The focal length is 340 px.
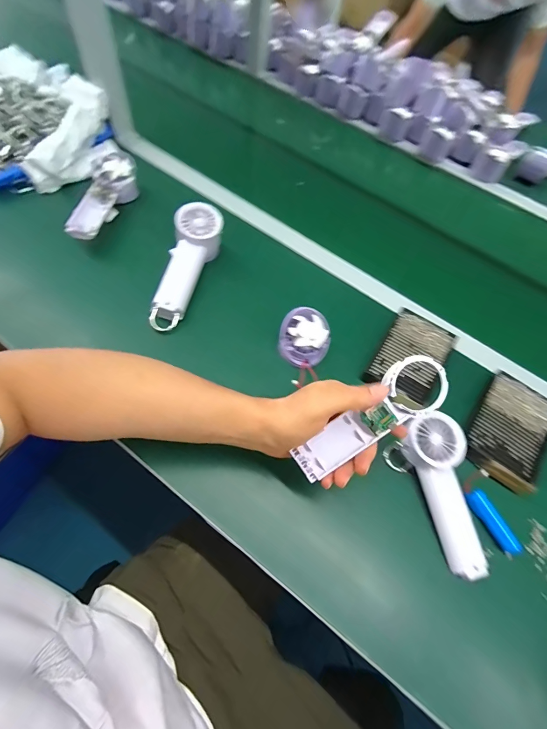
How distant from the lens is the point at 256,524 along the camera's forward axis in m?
0.431

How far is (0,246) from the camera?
0.700 meters

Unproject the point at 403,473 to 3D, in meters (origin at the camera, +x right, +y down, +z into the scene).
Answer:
(0.155, 0.130, 0.414)

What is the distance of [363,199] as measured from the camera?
1144 millimetres

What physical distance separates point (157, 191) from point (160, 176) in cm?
2.7

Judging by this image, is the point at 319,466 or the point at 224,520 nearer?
the point at 319,466

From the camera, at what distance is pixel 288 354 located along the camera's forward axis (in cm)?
45.8

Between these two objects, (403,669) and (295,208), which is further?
(295,208)

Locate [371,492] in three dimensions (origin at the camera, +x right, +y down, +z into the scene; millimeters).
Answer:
(120, 156, 419)

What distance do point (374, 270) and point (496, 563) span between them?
3.476ft

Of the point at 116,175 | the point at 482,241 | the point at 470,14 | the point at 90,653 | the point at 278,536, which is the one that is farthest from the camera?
the point at 470,14

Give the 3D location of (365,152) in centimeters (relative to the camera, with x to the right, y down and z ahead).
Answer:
(26.5, -61.3, 99.5)

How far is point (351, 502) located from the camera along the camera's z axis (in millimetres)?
423

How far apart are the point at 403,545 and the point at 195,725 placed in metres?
0.279

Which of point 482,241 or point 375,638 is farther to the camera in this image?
point 482,241

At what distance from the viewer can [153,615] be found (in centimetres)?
43.0

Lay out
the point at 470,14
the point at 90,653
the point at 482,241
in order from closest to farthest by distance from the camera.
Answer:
the point at 90,653, the point at 482,241, the point at 470,14

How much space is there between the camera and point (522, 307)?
107.0 centimetres

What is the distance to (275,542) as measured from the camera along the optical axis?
425 millimetres

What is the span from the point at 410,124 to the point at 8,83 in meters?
0.798

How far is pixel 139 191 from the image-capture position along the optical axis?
0.609 m

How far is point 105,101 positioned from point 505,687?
97.0 cm

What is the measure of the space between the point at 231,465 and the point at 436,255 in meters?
1.074
